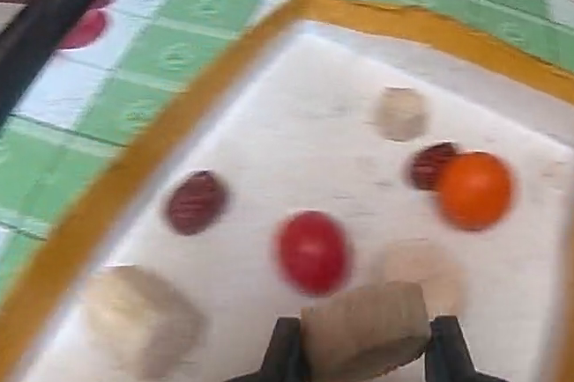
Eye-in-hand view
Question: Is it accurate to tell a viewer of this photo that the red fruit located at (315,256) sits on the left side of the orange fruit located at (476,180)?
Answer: Yes

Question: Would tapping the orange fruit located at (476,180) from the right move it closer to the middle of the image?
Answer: Yes

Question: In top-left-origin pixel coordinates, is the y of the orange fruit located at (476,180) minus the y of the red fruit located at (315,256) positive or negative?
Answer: Negative

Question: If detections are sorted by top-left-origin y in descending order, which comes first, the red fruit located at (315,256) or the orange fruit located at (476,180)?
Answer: The red fruit

